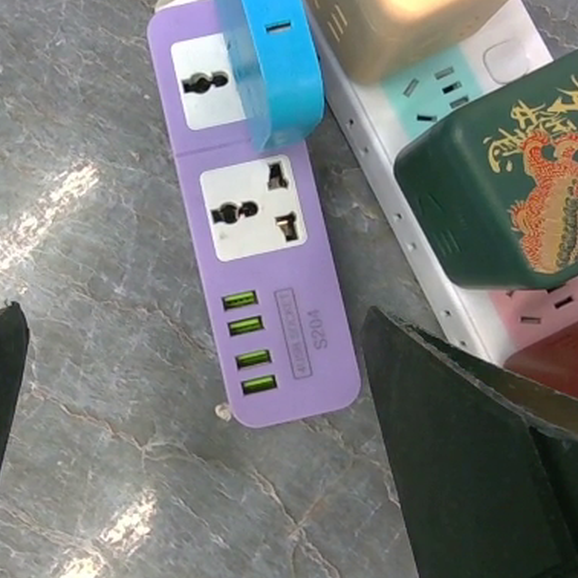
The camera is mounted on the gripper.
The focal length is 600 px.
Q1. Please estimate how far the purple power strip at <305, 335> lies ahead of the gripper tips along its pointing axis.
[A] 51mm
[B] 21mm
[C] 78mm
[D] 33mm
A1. [D] 33mm

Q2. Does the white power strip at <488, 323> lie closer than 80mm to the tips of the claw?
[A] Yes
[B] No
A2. [B] No

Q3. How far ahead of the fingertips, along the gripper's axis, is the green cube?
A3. 24mm

